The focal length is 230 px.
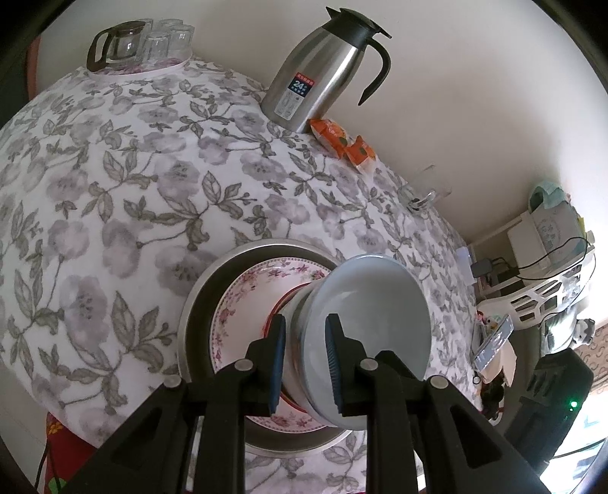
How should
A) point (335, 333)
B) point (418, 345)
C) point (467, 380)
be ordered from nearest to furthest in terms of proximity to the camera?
point (335, 333) → point (418, 345) → point (467, 380)

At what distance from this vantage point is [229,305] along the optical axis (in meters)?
0.206

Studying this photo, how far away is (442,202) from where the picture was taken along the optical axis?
640 mm

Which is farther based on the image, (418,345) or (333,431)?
(333,431)

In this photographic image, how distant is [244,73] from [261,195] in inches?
16.04

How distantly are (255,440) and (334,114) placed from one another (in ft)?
2.122

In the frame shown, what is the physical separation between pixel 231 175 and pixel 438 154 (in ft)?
1.820

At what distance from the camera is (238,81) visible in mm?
402

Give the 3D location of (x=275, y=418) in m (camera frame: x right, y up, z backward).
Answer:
(-0.026, -0.146, -0.181)

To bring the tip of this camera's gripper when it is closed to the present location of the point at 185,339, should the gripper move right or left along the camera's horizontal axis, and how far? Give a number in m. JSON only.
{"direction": "left", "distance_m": 0.098}

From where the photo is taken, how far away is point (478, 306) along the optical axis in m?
0.560

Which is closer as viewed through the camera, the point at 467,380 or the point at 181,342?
the point at 181,342

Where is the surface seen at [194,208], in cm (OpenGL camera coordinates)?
(-12.8, 6.3, -25.1)

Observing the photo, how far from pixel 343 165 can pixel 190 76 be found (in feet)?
1.299

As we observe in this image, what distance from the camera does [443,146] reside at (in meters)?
0.495

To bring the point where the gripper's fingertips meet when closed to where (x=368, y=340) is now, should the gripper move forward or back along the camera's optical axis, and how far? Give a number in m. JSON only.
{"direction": "forward", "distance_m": 0.032}

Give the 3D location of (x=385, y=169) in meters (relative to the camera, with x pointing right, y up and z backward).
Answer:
(0.210, 0.237, -0.540)

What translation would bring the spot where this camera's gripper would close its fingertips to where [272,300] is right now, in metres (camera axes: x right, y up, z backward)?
(-0.033, -0.006, -0.113)

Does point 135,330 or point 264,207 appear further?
point 264,207

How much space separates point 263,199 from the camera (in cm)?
30.8

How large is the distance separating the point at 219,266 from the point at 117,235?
12.5cm

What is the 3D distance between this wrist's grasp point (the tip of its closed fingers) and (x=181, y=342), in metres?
0.112

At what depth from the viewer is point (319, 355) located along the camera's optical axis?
144 millimetres

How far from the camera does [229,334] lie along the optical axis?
0.666 feet

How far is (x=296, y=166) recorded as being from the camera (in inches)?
14.53

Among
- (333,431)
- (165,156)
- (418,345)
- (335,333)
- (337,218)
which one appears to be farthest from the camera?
(337,218)

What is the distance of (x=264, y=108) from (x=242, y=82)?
0.130 meters
